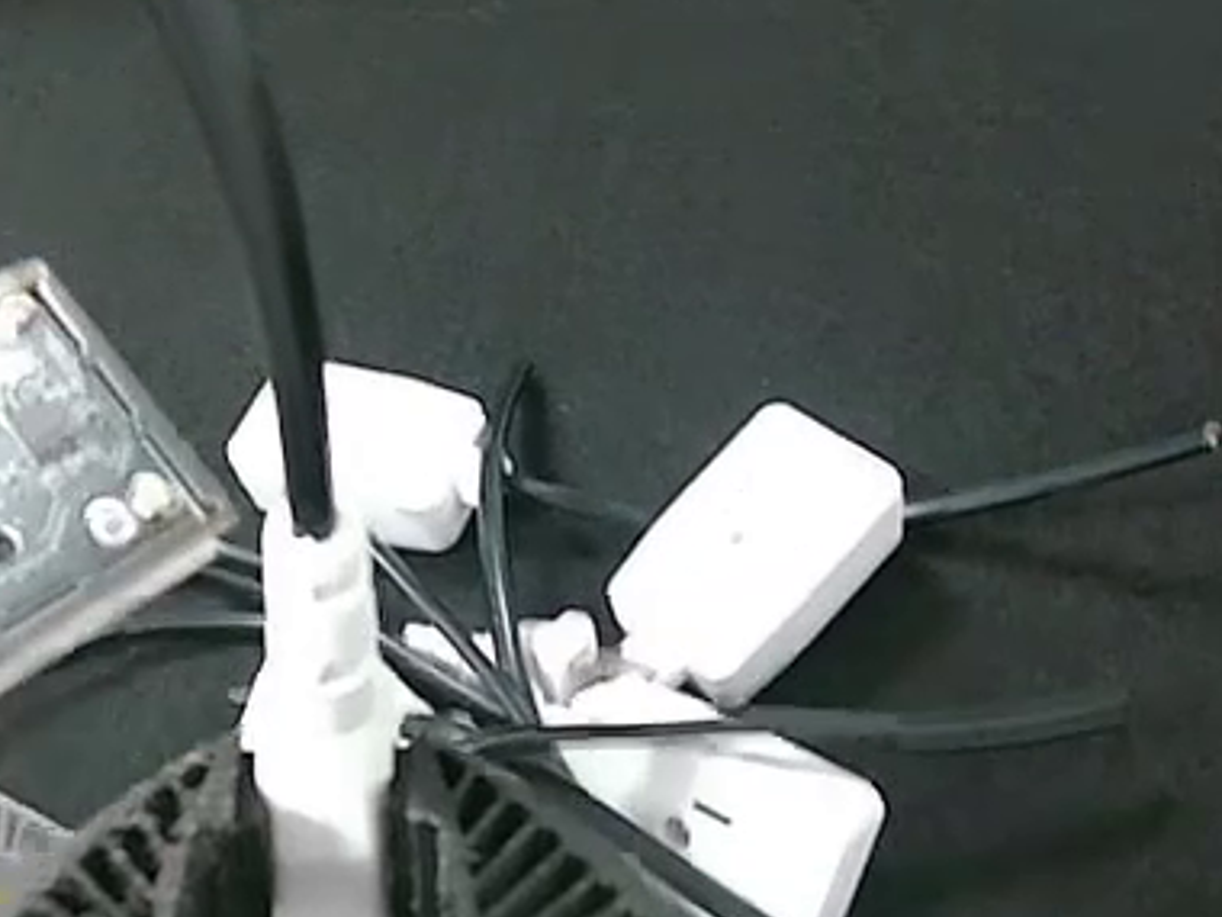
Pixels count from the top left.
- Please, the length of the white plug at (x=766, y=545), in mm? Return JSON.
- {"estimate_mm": 54}
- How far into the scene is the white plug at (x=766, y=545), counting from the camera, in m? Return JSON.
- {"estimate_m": 0.249}
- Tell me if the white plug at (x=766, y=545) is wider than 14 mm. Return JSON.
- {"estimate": true}
